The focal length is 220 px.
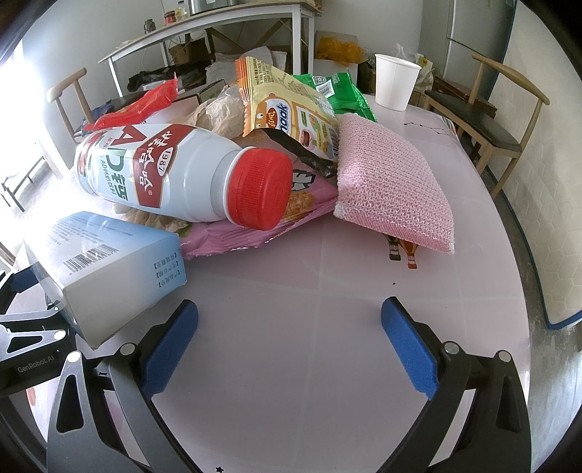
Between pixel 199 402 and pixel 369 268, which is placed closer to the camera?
pixel 199 402

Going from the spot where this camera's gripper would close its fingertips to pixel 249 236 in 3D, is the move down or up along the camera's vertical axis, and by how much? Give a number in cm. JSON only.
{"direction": "up", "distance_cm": 4.1}

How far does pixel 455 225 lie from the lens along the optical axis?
14.0cm

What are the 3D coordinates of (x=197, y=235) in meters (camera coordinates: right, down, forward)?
(-0.049, -0.005, 0.115)

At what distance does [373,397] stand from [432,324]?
5.2 centimetres

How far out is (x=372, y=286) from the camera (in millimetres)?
116

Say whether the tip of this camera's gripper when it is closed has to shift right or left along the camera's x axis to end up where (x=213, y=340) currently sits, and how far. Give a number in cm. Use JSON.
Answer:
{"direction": "left", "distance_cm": 3.8}

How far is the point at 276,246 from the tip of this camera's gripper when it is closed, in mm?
36

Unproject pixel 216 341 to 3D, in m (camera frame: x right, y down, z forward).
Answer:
(-0.035, 0.049, 0.101)

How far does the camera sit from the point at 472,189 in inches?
6.68

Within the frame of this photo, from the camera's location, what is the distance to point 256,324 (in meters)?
0.106

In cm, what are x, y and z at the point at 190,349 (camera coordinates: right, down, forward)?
(-4.9, 5.4, 9.8)

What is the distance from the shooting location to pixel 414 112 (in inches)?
11.23

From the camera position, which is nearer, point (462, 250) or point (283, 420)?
point (283, 420)

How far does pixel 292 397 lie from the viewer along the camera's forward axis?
85 mm

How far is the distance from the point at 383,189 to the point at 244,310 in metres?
0.096

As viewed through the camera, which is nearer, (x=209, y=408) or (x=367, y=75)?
(x=209, y=408)

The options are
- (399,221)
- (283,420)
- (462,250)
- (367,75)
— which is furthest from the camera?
(367,75)

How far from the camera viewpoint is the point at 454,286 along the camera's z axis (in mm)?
111

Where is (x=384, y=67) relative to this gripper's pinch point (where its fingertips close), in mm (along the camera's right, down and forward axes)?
(141, -295, 96)

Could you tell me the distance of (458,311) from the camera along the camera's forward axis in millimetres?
102

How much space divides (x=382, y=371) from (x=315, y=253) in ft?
0.248

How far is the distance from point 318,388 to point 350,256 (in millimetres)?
76

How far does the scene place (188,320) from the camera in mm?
94

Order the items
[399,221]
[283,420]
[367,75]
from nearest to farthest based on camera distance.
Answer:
[283,420] → [399,221] → [367,75]

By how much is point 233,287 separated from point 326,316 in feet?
0.169
